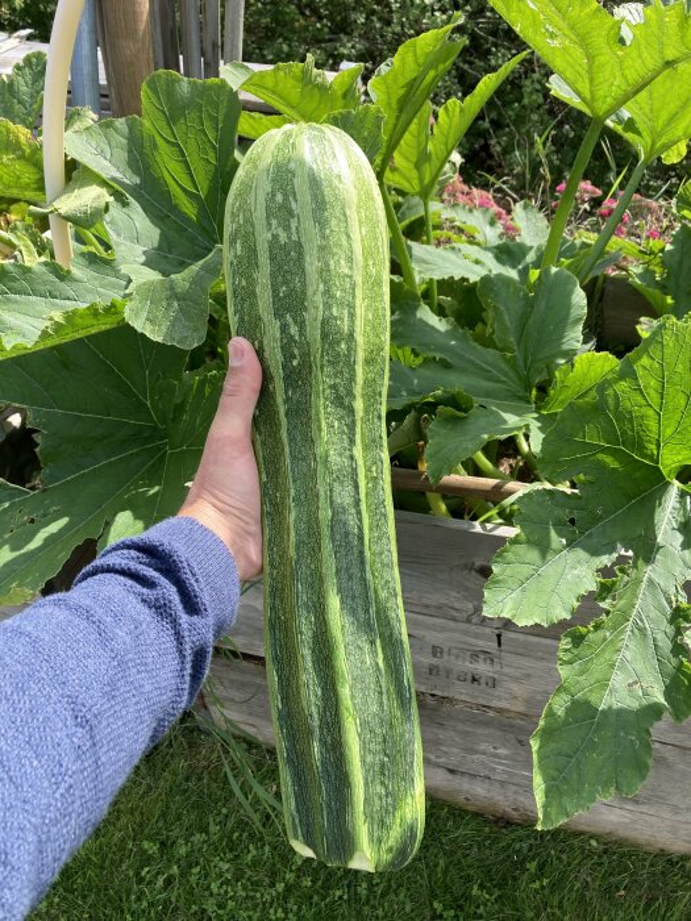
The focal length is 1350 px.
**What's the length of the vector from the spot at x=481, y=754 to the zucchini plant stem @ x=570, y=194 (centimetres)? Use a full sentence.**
The distance separating the spot at x=481, y=754 and the zucchini plant stem @ x=570, y=194 is roughly 47.9 cm.

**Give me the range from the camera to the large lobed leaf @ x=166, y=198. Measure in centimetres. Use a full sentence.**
The camera sees the large lobed leaf @ x=166, y=198 at a depth of 105.1 cm.

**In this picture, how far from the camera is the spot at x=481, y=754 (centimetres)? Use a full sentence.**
The camera is separated from the spot at x=481, y=754 by 116.6 cm.

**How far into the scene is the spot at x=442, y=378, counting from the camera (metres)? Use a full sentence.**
The z-distance from the camera to the spot at x=442, y=378 is 1.041 m.

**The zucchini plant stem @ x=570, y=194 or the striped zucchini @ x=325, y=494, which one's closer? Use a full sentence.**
Comparing the striped zucchini @ x=325, y=494 and the zucchini plant stem @ x=570, y=194, the smaller distance from the camera belongs to the striped zucchini.

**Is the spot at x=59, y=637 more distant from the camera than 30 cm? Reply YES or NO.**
YES

